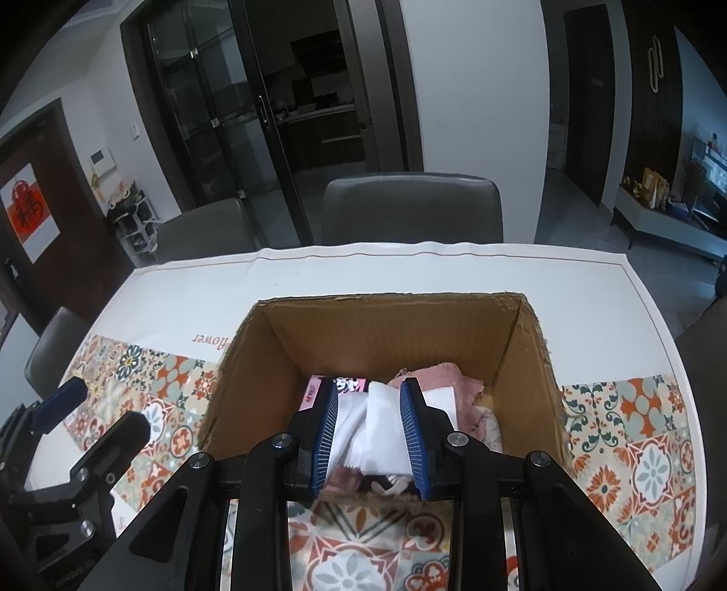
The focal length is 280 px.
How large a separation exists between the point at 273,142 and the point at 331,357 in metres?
1.393

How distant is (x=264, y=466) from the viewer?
0.067m

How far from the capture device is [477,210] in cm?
47.1

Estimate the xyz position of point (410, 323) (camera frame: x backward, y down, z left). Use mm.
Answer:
(-228, 8, -35)

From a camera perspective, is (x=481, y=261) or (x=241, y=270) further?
(x=241, y=270)

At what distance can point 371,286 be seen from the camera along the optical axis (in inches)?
17.80

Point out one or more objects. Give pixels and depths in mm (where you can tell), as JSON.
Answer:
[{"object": "pink towel", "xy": [450, 378], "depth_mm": 241}, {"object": "white cloth", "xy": [382, 428], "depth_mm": 205}, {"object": "open cardboard box", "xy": [386, 328], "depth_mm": 236}, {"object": "pink printed packet", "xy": [311, 394]}]

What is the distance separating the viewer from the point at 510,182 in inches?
42.25

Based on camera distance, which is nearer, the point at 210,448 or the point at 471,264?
the point at 210,448

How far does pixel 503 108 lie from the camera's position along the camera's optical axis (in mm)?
823

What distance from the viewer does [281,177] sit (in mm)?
1364

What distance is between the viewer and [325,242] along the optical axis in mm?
585

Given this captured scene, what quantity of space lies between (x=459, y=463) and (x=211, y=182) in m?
1.941

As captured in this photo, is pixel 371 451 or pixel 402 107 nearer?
pixel 371 451

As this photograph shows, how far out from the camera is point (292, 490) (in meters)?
0.065

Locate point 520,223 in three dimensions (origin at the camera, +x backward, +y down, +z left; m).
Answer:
(-1.222, -0.454, -0.773)

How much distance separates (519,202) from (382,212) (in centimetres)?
98.7

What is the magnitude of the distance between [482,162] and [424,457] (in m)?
1.297
